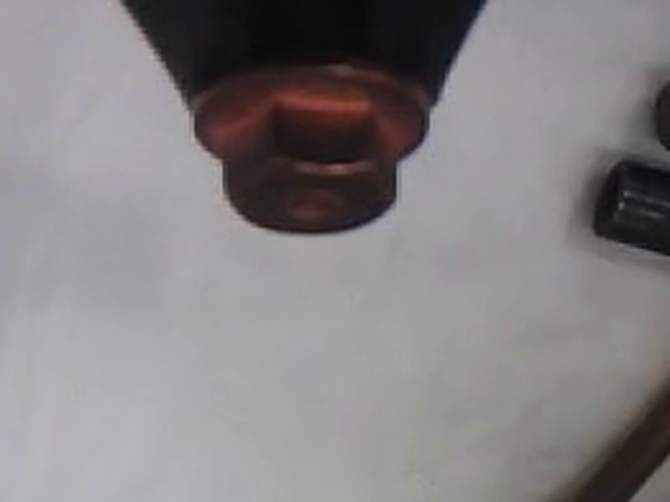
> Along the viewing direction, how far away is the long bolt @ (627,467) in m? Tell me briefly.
The long bolt @ (627,467) sits 0.288 meters from the camera.
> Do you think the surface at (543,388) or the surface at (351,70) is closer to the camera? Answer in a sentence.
In the depth comparison of the surface at (543,388) and the surface at (351,70), the closer one is the surface at (351,70).
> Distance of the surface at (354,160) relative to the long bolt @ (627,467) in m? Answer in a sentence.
distance from the long bolt @ (627,467) to the surface at (354,160) is roughly 0.205 meters
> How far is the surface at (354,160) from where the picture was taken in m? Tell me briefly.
The depth at the surface at (354,160) is 0.102 meters.
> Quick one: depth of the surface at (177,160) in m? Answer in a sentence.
From where the picture was taken, the surface at (177,160) is about 0.284 meters away.
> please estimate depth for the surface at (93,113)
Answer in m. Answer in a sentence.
The camera is separated from the surface at (93,113) by 0.283 meters.
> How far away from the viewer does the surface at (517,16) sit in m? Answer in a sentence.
The z-distance from the camera to the surface at (517,16) is 0.288 meters.
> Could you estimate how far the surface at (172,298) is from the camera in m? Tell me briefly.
The surface at (172,298) is at a depth of 0.285 meters.
